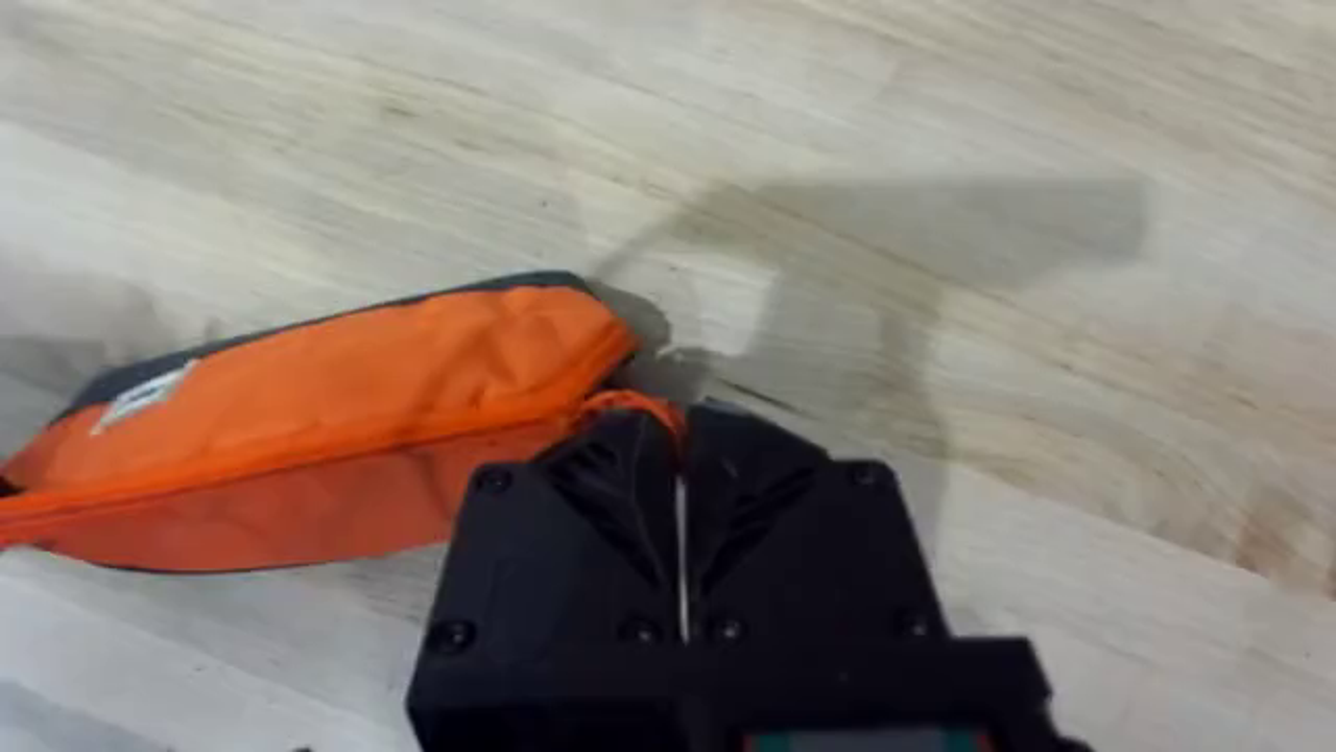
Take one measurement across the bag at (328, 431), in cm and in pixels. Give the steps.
Actual span: about 7.7 cm
Edges: (304, 324), (358, 556)
Span in the image = sqrt((358 - 304)^2 + (556 - 324)^2) = 238 px
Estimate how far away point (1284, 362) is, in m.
0.27
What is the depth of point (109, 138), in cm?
30.1
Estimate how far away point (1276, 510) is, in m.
0.28
